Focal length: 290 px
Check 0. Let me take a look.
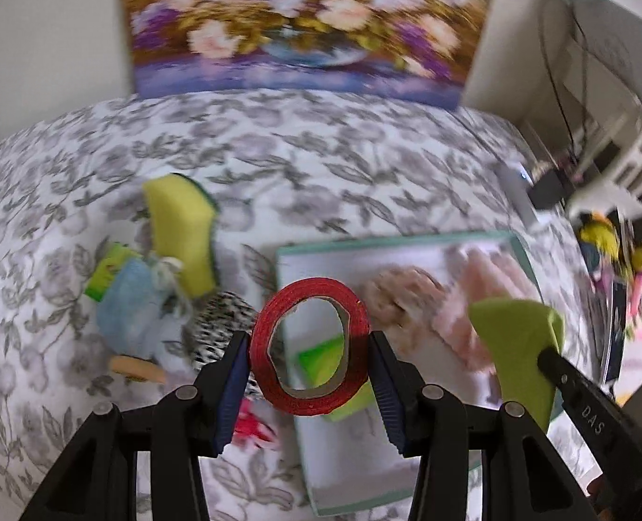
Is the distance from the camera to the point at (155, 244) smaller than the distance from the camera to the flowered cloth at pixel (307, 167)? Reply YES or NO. YES
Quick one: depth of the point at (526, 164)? 43.4 centimeters
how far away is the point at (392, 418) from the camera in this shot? 7.7 centimeters
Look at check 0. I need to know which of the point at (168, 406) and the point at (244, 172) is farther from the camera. the point at (244, 172)
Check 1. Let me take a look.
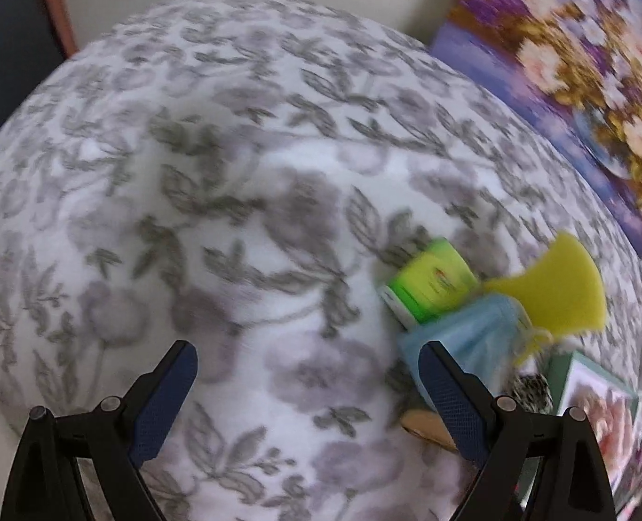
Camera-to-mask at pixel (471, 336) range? 14.9 centimeters
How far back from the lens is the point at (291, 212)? 20.9 centimeters
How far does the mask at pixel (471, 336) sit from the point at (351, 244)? 10.5 centimeters
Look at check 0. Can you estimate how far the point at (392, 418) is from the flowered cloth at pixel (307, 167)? 31.0 centimeters
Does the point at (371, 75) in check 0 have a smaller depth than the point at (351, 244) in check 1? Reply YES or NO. NO
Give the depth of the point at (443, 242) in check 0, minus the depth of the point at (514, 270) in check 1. 6.3 centimeters
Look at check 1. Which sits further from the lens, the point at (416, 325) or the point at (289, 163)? the point at (289, 163)
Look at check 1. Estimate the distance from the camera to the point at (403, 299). 17.8 centimeters
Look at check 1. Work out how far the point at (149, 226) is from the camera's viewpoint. 18.8 centimeters
